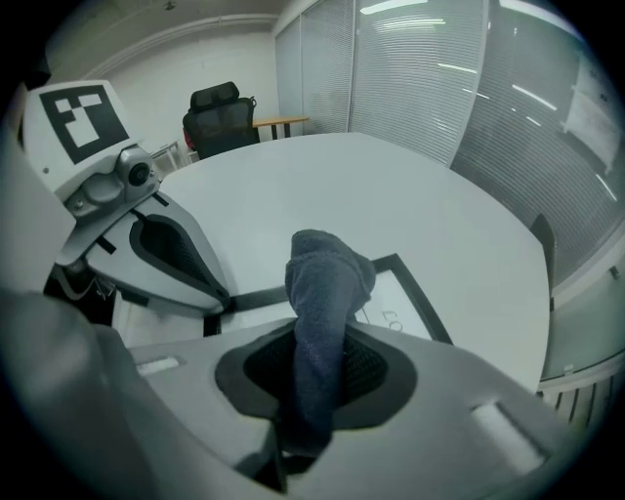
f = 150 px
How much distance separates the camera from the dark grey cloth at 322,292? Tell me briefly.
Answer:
Roughly 9.3 centimeters from the viewpoint.
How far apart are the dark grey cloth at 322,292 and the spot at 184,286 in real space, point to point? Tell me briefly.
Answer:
Looks like 9.5 centimeters.
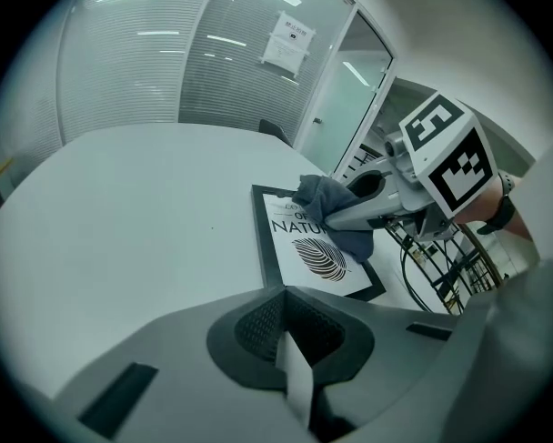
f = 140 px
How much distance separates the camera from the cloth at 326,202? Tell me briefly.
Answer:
Roughly 15.8 centimeters from the viewpoint.
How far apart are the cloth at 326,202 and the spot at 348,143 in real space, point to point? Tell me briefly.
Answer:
Looks like 216.2 centimeters.
